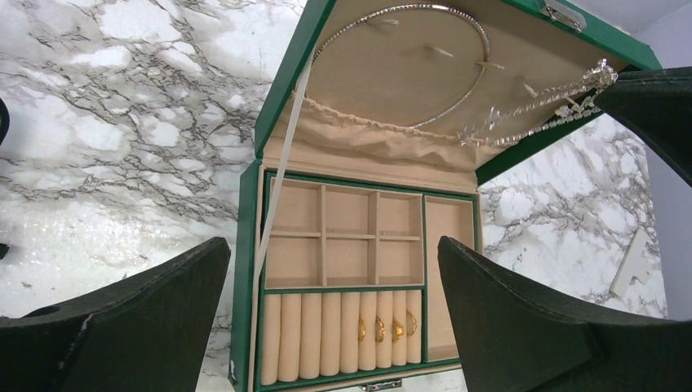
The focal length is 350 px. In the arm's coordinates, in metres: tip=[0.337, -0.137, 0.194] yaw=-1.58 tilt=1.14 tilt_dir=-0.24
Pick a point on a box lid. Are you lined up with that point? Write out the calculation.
Box lid: pixel (512, 22)
Where the gripper would land, going straight down: (265, 258)
Gap right in the picture ≈ 0.098 m
Gap up in the picture ≈ 0.127 m
Picture right, in the arm's axes = (cos(yaw), sin(yaw)) = (cos(-1.58), sin(-1.58)) = (-0.009, -1.000)
Picture up, in the arm's axes = (-sin(yaw), cos(yaw)) = (1.000, -0.009)
Move = gap right × picture right + gap up × picture up = 0.098 × (-0.009, -1.000) + 0.127 × (1.000, -0.009) = (0.126, -0.099) m
Goal = tip + move = (0.337, -0.137) + (0.126, -0.099) = (0.463, -0.236) m
Length of the move = √(0.126² + (-0.099)²) = 0.160 m
Lined up (within 0.02 m)? 0.160 ≥ 0.02, so no
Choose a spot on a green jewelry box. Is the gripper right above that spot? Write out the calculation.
Green jewelry box: pixel (423, 65)
Where the gripper would land, going straight down: (265, 258)
Gap right in the picture ≈ 0.071 m
Gap up in the picture ≈ 0.117 m
Picture right, in the arm's axes = (cos(yaw), sin(yaw)) = (cos(-1.58), sin(-1.58)) = (-0.009, -1.000)
Picture up, in the arm's axes = (-sin(yaw), cos(yaw)) = (1.000, -0.009)
Move = gap right × picture right + gap up × picture up = 0.071 × (-0.009, -1.000) + 0.117 × (1.000, -0.009) = (0.116, -0.072) m
Goal = tip + move = (0.337, -0.137) + (0.116, -0.072) = (0.453, -0.209) m
Length of the move = √(0.116² + (-0.072)²) = 0.137 m
Lined up (within 0.02 m)? 0.137 ≥ 0.02, so no
